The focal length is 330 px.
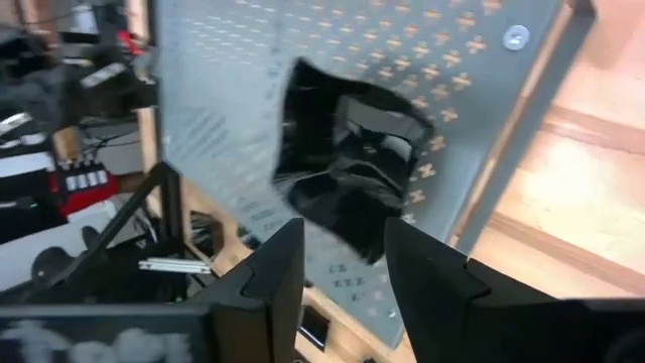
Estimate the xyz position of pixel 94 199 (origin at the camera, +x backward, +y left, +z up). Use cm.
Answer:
(-171.6, 119.5, -11.2)

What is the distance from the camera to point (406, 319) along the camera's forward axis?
8.9cm

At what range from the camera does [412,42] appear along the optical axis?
0.525ft

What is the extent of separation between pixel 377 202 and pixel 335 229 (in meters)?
0.029

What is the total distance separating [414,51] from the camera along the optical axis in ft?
0.527

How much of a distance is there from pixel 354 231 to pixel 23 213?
1.951 meters

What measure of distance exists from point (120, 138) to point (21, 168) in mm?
430

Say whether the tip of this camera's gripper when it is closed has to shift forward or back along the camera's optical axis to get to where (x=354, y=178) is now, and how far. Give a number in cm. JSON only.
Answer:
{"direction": "forward", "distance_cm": 8.1}

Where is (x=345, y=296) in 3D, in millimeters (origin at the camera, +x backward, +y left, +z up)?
(-239, -18, -87)

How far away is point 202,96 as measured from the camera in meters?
0.298

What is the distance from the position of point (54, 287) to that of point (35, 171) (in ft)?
4.289

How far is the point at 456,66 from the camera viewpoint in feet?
0.492

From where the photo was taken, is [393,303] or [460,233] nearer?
[393,303]

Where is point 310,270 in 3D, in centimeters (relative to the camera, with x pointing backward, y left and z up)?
(-25.8, 0.8, -7.3)

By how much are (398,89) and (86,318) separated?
16.5 cm

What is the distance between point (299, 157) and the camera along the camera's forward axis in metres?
0.201

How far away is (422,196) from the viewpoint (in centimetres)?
17.9

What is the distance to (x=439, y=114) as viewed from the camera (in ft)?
0.528

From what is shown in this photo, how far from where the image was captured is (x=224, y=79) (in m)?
0.270

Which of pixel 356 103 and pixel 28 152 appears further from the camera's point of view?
pixel 28 152

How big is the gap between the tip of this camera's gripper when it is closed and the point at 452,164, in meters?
0.081

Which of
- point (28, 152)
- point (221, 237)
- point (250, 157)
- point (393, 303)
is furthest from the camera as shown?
point (28, 152)

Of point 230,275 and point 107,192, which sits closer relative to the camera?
point 230,275

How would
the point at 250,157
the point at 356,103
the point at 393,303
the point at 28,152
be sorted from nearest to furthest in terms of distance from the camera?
the point at 356,103 → the point at 393,303 → the point at 250,157 → the point at 28,152

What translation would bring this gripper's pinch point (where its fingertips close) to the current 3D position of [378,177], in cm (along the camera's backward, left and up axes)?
(-7.5, -2.2, 1.9)

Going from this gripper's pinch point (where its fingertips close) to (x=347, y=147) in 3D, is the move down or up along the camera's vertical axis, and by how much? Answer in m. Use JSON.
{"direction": "up", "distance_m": 0.036}

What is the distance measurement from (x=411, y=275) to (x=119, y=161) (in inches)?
79.14
